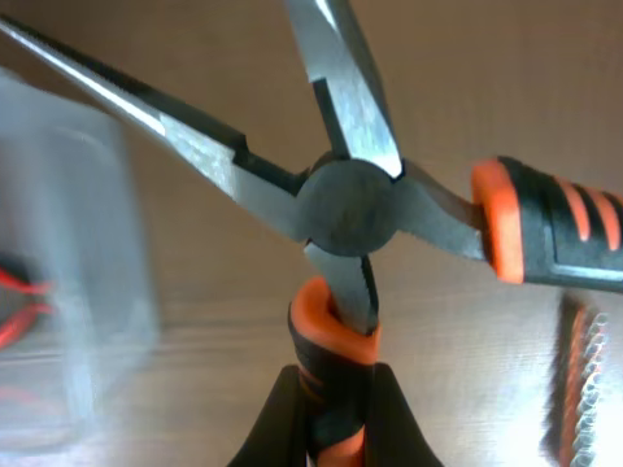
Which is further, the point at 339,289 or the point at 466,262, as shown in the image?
the point at 466,262

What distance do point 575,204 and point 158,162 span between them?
0.265 m

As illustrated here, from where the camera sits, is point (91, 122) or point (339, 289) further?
point (91, 122)

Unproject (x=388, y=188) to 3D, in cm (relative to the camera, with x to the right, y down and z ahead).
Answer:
(1.3, -0.7, 7.0)

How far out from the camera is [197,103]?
27.3cm

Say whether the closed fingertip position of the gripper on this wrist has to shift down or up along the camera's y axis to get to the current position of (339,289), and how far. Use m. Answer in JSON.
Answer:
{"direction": "up", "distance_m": 0.024}

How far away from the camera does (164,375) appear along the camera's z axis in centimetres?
30.7

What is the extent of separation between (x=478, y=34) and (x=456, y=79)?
0.094ft

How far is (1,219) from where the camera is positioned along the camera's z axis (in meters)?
0.302

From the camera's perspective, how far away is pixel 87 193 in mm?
291

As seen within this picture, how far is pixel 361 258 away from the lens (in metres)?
0.079

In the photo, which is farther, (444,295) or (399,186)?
(444,295)

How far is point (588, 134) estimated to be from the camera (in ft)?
0.810

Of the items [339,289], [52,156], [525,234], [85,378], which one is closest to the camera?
[525,234]

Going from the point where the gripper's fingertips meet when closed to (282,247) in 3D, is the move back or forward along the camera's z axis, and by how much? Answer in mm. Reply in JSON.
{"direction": "forward", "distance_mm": 186}

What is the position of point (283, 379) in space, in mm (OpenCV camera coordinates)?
(-5, 29, 84)

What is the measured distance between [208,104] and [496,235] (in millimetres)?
243

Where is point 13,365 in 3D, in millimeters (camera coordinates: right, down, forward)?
(-222, 99, 321)

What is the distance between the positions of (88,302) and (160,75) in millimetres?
166

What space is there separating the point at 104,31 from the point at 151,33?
1.23 inches

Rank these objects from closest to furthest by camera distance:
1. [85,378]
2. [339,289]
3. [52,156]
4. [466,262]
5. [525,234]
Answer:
[525,234], [339,289], [466,262], [52,156], [85,378]

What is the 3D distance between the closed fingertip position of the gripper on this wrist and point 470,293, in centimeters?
20.3

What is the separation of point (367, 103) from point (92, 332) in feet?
1.008

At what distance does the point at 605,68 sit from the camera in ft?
0.788

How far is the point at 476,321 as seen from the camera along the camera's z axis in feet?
0.896

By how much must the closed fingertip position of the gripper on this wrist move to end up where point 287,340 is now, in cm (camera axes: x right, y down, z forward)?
(-1.9, 3.9, 19.6)

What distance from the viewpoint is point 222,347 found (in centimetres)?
29.8
